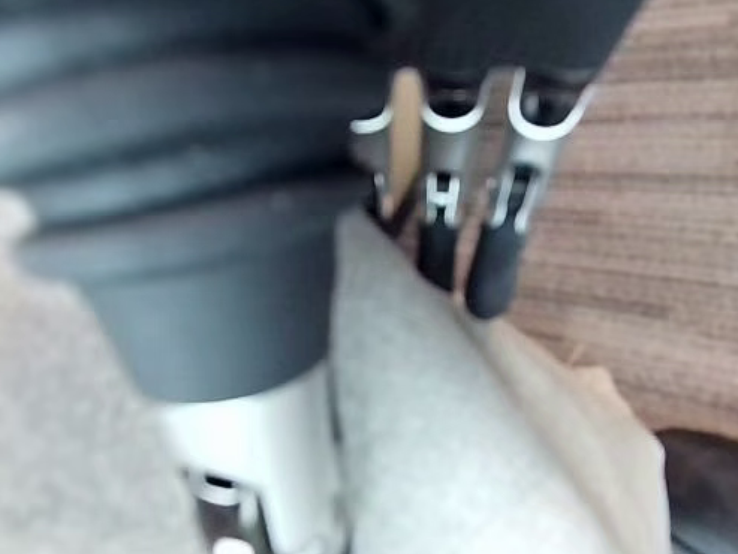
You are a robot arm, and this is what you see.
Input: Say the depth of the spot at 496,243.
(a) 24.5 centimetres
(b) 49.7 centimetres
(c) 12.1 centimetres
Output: c
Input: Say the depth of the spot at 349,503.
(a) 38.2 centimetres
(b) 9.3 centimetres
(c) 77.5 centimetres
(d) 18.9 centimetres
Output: b
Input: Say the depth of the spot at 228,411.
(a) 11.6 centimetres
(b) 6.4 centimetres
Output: b
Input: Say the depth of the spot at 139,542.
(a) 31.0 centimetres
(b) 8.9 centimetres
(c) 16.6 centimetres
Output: b
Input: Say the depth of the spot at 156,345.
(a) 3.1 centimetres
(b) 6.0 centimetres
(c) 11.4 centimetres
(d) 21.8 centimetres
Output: b
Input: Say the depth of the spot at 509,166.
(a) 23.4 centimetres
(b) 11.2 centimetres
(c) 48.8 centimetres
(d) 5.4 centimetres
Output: b
